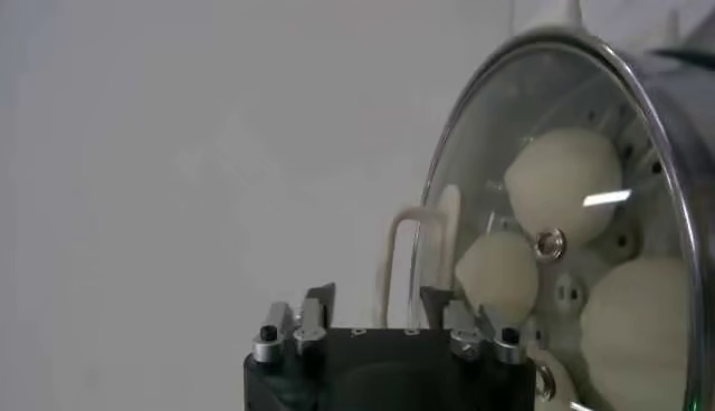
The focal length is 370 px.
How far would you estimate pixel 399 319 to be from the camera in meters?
0.602

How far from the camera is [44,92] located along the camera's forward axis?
55.4 cm

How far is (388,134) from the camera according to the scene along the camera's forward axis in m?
0.639

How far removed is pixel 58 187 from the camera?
54.5cm

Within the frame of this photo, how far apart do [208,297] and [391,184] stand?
34.4 cm

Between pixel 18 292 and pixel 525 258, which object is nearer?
pixel 525 258

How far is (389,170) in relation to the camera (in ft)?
2.073

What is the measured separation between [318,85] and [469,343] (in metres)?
0.559

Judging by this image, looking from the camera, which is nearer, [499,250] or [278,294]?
[499,250]

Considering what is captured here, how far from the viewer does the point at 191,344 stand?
55.2cm

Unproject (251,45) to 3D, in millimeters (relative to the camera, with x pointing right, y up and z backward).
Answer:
(-181, 272, -615)

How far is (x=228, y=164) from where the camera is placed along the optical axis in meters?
0.590

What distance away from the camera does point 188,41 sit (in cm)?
59.8

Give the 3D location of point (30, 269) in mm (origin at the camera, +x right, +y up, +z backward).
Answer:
(-477, -91, -528)

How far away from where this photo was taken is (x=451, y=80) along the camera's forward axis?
0.672 m

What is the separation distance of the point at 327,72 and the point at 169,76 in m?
0.257

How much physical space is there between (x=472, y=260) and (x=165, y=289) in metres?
0.471

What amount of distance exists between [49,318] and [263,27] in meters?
0.554

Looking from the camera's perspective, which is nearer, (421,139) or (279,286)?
(279,286)

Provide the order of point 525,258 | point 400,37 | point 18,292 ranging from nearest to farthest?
point 525,258 < point 18,292 < point 400,37

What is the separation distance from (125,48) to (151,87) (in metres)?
0.074

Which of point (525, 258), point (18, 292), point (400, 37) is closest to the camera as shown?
point (525, 258)

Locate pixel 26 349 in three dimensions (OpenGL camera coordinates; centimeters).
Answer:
(-47.3, -20.1, -51.7)
